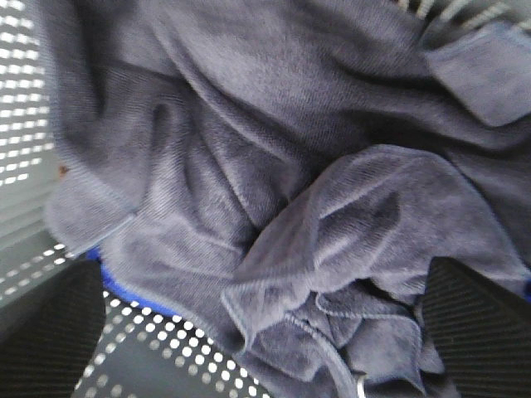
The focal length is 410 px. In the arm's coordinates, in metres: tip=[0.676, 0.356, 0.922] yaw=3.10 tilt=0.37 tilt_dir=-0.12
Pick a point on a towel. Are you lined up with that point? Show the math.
Towel: pixel (290, 166)
Spot straight below the gripper: (316, 206)
Error right in the picture ≈ -0.023 m
Error up in the picture ≈ 0.005 m
Picture right, in the arm's axes = (cos(yaw), sin(yaw)) = (cos(3.10), sin(3.10)) = (-0.999, 0.042)
Picture up, in the arm's axes = (-sin(yaw), cos(yaw)) = (-0.042, -0.999)
Move = error right × picture right + error up × picture up = -0.023 × (-0.999, 0.042) + 0.005 × (-0.042, -0.999) = (0.023, -0.006) m
Goal = tip + move = (0.676, 0.356) + (0.023, -0.006) = (0.699, 0.350) m
Distance to move = √(0.023² + (-0.006)²) = 0.024 m
Lined up (within 0.02 m)? 0.024 ≥ 0.02, so no
